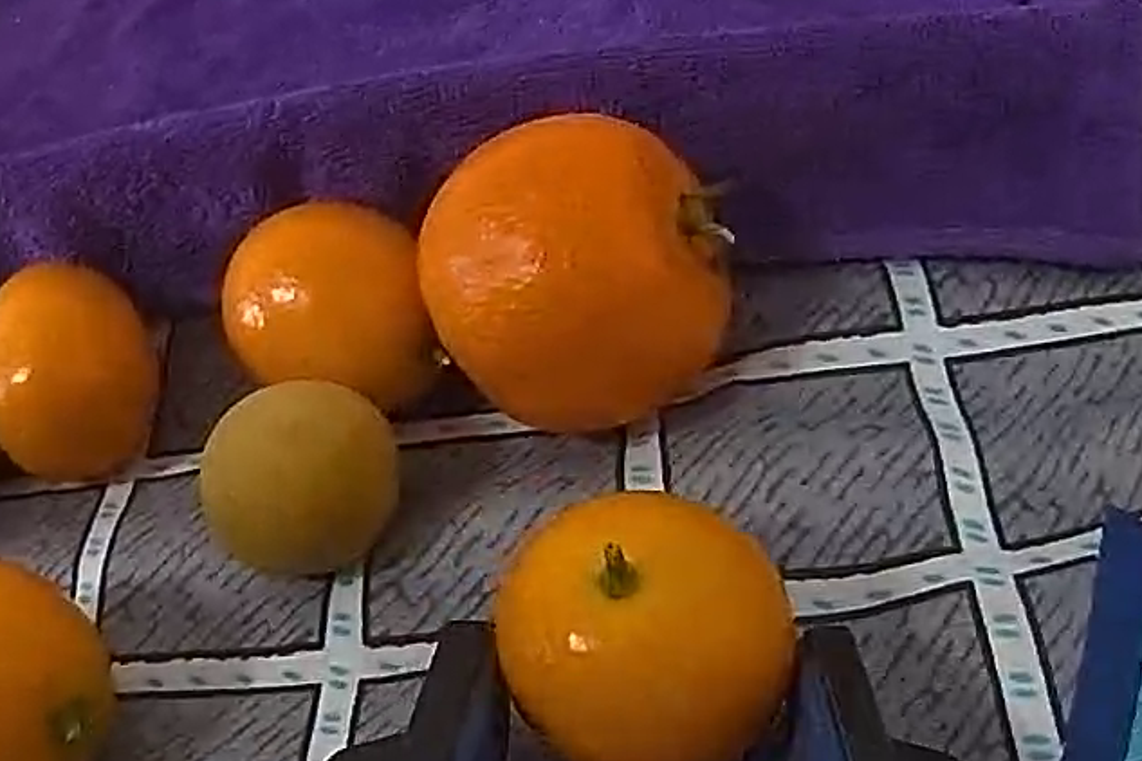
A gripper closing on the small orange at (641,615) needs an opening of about 3.1 cm.
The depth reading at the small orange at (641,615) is 10.3 cm.
